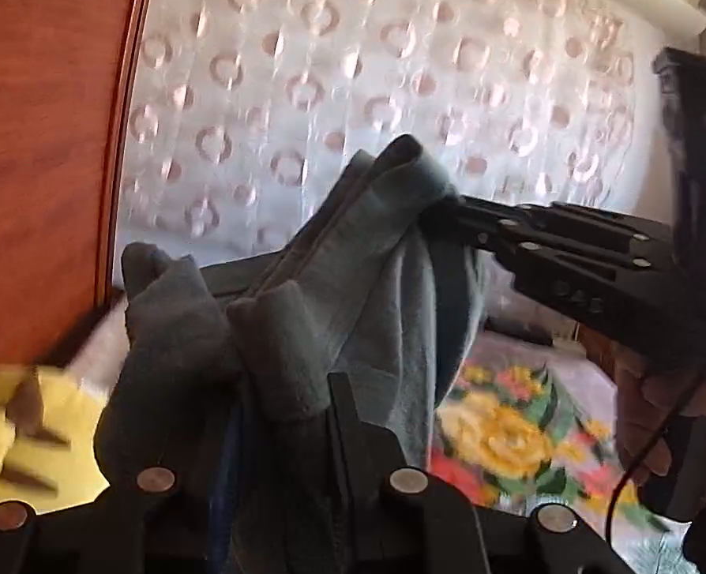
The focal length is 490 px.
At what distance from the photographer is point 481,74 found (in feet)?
6.067

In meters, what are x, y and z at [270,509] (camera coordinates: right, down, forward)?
(-0.018, 0.053, 0.106)

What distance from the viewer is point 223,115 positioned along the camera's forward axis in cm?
185.0

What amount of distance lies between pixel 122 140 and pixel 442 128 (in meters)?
1.333

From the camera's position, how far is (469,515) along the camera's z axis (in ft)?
0.237

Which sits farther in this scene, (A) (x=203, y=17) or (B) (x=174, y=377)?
(A) (x=203, y=17)

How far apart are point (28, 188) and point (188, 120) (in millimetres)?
1328

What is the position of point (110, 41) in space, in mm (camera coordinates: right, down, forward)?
(-466, -490, 795)

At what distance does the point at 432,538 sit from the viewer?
0.221 feet

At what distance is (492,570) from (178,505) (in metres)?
0.054

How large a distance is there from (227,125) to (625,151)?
1.819 m

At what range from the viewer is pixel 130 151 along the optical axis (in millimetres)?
1877

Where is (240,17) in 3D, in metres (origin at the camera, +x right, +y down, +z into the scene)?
(-0.419, -1.073, 1.702)

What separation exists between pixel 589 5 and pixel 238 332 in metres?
2.334

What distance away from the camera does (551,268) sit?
203mm

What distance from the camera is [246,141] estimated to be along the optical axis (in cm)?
189.7

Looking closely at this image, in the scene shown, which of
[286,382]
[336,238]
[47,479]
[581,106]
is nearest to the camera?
[286,382]

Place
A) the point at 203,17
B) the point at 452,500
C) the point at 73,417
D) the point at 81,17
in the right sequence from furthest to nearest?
the point at 203,17
the point at 81,17
the point at 73,417
the point at 452,500

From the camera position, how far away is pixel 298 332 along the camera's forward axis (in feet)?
0.356

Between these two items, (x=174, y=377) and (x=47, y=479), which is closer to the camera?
(x=174, y=377)

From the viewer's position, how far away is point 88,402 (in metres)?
0.492

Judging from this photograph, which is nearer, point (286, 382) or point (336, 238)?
point (286, 382)

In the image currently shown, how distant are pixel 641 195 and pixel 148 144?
7.609 ft
